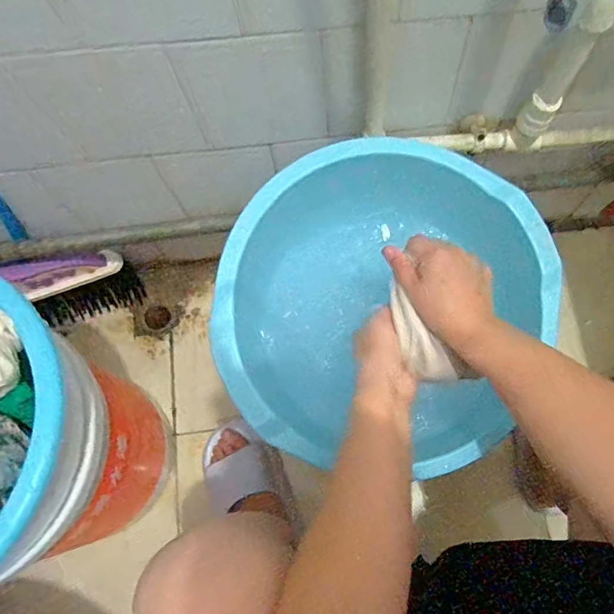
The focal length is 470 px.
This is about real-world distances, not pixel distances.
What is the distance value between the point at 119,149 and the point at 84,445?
362 millimetres

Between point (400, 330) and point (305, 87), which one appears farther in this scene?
point (305, 87)

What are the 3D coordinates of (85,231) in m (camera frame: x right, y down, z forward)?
(-0.323, -0.107, 0.761)

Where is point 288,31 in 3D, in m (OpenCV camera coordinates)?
(-0.013, -0.265, 0.491)

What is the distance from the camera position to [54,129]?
0.605 meters

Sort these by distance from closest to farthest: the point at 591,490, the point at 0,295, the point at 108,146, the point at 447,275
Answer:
the point at 591,490 < the point at 447,275 < the point at 0,295 < the point at 108,146

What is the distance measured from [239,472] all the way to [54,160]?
0.479m

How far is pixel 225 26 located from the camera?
1.621 ft

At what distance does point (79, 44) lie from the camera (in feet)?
1.710

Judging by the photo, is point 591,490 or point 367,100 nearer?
point 591,490

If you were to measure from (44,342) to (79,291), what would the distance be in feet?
1.584

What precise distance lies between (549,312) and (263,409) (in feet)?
1.025

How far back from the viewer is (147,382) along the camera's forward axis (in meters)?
0.849

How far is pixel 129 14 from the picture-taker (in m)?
0.495

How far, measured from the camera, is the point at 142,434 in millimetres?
709

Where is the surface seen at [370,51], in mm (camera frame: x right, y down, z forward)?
(67, -251, 488)

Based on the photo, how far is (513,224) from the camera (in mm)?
485

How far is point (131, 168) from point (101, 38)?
7.05 inches

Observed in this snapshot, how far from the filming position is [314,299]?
573 millimetres

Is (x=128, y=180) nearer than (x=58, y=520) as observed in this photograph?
No

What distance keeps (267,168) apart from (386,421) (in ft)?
1.359

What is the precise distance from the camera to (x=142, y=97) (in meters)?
0.575

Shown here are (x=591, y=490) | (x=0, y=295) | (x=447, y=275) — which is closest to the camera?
(x=591, y=490)
